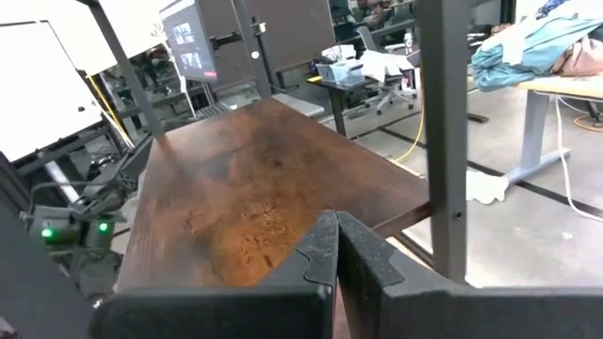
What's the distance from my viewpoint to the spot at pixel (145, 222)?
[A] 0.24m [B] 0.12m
A
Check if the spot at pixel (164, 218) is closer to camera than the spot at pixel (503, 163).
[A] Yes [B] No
A
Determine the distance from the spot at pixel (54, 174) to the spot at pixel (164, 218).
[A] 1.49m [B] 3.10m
B
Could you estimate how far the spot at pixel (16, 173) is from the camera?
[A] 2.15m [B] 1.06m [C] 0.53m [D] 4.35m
A
